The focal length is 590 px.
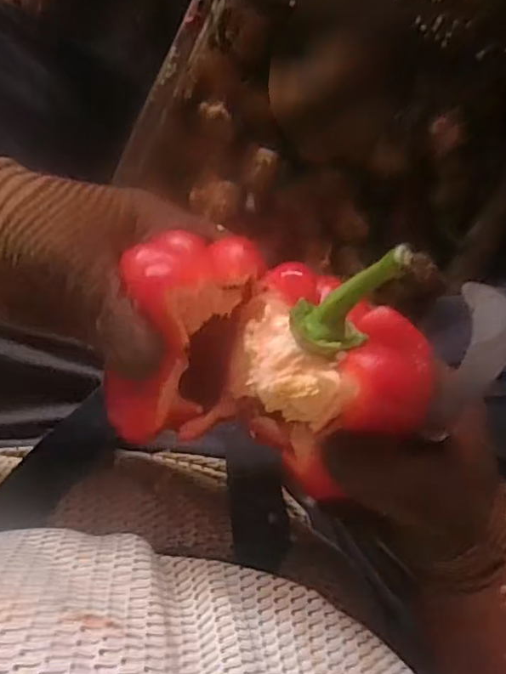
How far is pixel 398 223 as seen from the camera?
2.104ft

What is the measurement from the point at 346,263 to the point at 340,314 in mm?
443

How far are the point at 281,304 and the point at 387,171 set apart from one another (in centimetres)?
40.7

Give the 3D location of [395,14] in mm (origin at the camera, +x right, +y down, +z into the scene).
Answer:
(113, -255, 475)

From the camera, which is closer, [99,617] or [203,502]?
[99,617]

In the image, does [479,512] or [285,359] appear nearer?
[285,359]

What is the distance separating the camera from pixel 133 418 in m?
0.261

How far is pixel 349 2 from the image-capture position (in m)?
0.475

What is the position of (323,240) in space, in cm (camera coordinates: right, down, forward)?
(7.7, -10.5, 64.9)

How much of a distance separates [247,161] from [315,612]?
43.3cm

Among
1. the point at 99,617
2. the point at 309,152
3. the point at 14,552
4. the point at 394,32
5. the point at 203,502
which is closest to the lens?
the point at 99,617

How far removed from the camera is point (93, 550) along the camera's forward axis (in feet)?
0.831

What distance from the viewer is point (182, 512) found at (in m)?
0.312

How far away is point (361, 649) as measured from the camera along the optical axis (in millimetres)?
262

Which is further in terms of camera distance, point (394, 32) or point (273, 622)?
point (394, 32)

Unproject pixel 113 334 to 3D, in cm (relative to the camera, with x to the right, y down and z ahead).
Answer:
(-5.5, -0.1, 23.8)

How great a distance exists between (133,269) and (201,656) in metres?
0.156

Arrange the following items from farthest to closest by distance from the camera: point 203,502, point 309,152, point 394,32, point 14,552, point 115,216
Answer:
point 309,152
point 394,32
point 203,502
point 115,216
point 14,552

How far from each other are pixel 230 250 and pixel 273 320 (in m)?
0.036

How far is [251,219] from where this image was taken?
0.610m

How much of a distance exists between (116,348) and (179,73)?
1.338 feet

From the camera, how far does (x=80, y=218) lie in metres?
0.256

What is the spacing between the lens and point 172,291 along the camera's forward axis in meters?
0.236
